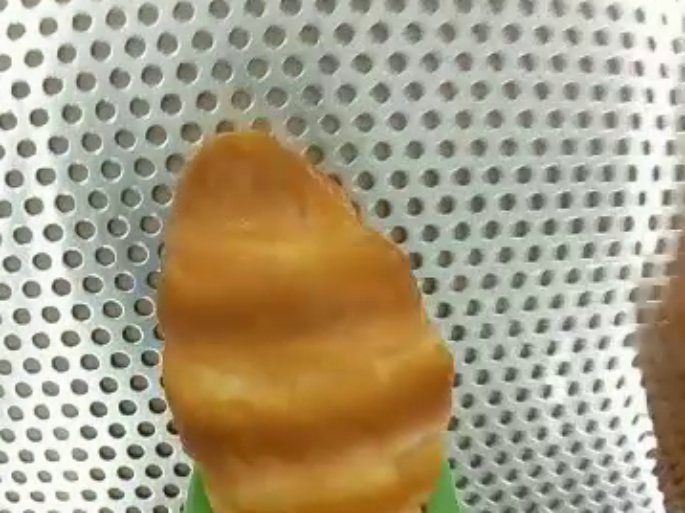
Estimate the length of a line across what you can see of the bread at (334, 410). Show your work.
Actual size ≈ 4.8 cm
Edges: (189, 451), (453, 377)
Size in the image = √((453 - 189)² + (451 - 377)²) = 274 px
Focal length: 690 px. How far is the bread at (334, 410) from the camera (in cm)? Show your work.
Depth = focal length · actual size / size in the image = 690 · 4.8 / 274 = 12.1 cm
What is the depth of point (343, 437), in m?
0.110
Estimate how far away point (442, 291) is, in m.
0.177
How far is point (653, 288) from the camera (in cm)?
18.6
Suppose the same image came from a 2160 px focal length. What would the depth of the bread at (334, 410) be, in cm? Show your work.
Depth = focal length · actual size / size in the image = 2160 · 4.8 / 274 = 37.8 cm
